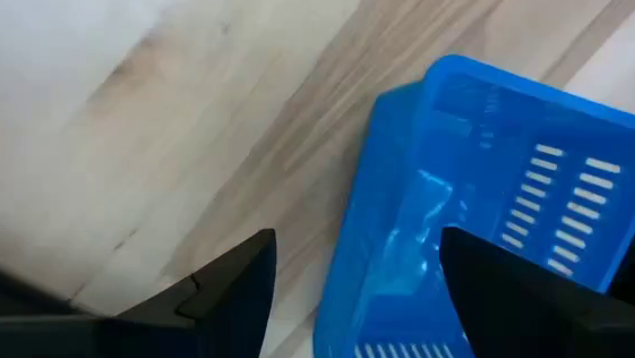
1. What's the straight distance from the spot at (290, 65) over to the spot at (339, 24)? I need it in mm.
26 millimeters
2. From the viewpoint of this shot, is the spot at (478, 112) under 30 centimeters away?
yes
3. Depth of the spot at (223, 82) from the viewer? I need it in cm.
14.4 centimeters
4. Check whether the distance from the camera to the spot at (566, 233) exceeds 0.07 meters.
yes
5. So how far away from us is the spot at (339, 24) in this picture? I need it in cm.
14.9 centimeters
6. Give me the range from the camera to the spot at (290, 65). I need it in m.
0.149 meters
